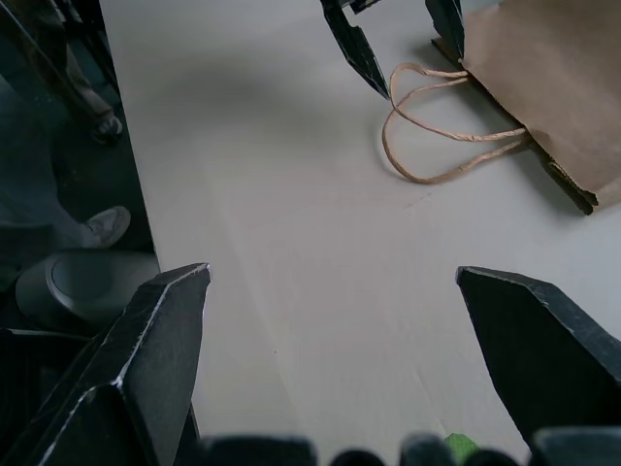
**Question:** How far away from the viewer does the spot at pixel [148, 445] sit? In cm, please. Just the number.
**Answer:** 6.2

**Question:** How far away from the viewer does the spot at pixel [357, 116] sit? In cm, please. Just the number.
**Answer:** 25.8

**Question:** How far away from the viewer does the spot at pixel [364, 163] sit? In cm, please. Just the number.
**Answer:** 23.9

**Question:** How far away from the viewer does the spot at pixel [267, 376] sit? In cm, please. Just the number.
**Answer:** 18.0

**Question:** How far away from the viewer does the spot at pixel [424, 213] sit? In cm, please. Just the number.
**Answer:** 21.8

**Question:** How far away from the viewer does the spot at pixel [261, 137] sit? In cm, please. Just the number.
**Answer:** 25.8

